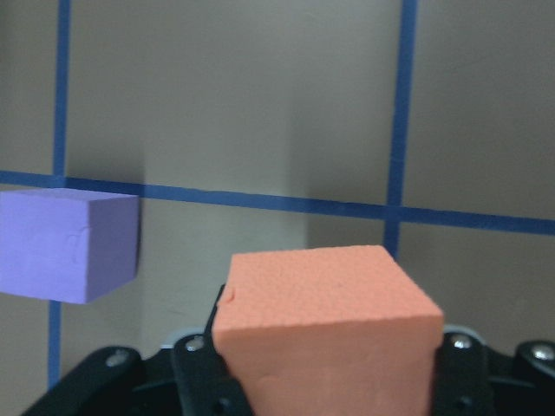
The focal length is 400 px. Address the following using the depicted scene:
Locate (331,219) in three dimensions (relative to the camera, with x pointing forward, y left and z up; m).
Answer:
(0.272, -0.035, -0.007)

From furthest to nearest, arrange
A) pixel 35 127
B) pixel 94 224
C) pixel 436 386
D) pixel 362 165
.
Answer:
pixel 35 127 > pixel 362 165 > pixel 94 224 > pixel 436 386

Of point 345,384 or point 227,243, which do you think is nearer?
point 345,384

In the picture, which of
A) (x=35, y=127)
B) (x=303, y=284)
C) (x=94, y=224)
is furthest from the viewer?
(x=35, y=127)

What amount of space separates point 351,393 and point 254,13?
0.261 metres

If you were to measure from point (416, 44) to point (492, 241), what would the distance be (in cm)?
14.0

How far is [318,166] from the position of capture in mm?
277

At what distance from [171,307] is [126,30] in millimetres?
206

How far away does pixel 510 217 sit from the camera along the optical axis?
259 millimetres

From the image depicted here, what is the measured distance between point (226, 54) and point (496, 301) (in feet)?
0.813

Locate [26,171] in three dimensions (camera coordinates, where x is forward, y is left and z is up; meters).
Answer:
(0.310, 0.195, 0.030)

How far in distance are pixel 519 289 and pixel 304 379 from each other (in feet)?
0.687

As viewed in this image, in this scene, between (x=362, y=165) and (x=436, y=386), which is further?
(x=362, y=165)

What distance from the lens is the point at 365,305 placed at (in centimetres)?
11.4

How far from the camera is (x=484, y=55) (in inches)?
10.38

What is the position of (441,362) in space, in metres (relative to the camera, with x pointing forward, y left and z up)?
(0.102, -0.041, -0.039)

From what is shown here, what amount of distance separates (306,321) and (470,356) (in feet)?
0.139

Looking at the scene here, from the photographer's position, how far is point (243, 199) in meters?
0.284

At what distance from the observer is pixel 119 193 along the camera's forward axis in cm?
29.6

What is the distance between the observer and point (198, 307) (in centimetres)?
28.3

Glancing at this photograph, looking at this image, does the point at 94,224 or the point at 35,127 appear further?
the point at 35,127

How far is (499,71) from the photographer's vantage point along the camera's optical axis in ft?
0.861

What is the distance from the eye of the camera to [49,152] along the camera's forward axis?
30.6cm
